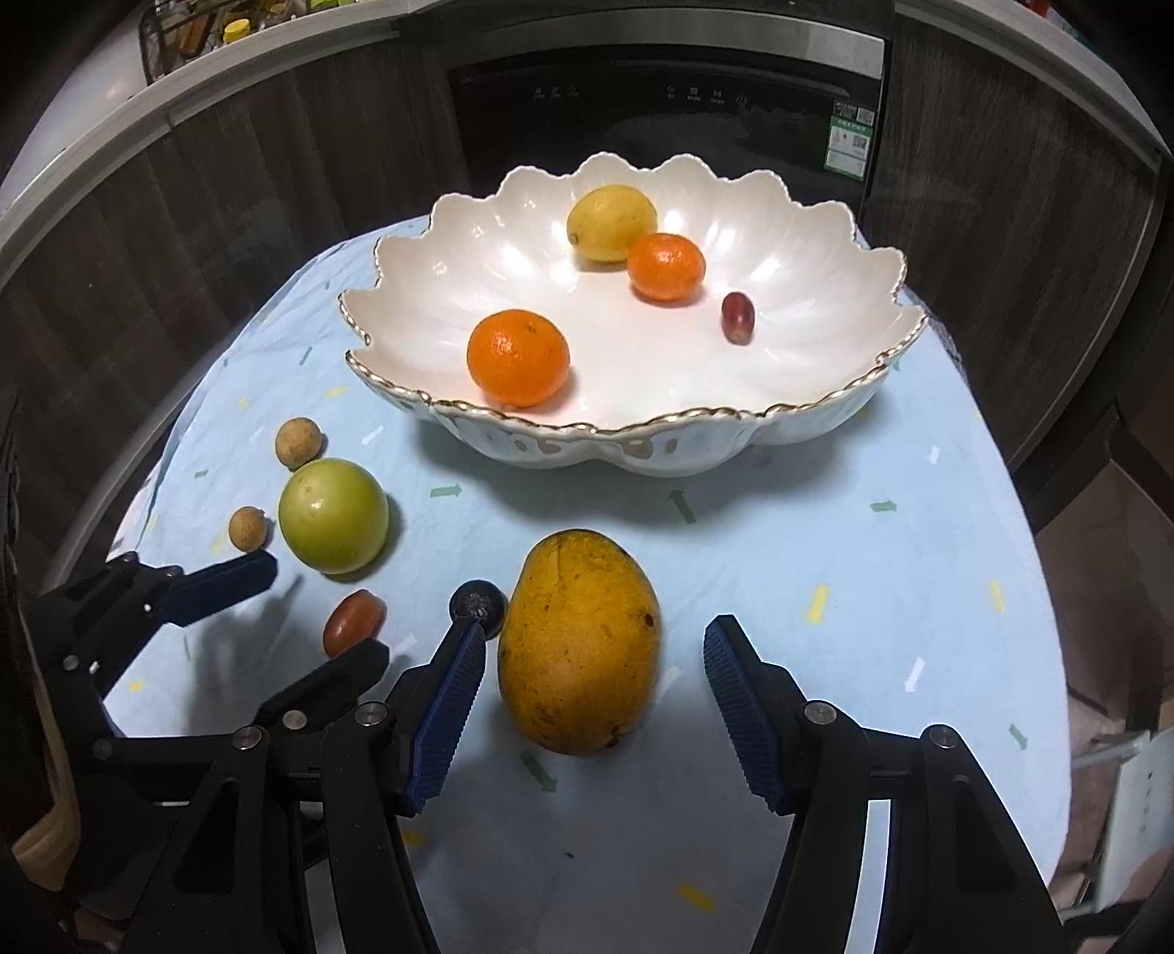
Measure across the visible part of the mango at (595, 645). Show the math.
True span ≈ 4.5 cm
Edges: (503, 629), (657, 656)
Apparent span = √((657 - 503)² + (656 - 629)²) = 156 px
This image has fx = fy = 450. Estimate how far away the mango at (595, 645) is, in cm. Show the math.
Distance from the camera = focal length · true span / apparent span = 450 · 4.5 / 156 = 13.0 cm
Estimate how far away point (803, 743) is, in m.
0.069
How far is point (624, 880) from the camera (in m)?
0.104
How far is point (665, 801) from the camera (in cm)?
11.8
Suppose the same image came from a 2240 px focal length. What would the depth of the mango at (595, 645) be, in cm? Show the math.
Distance from the camera = focal length · true span / apparent span = 2240 · 4.5 / 156 = 64.6 cm
